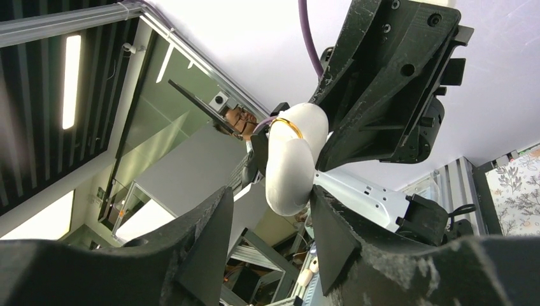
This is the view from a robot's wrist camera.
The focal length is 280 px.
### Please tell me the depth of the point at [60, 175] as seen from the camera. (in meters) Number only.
3.47

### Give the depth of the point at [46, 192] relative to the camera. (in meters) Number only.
3.32

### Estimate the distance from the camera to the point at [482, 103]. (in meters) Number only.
0.59

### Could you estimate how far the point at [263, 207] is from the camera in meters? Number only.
2.69

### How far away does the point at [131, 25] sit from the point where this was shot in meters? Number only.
2.57

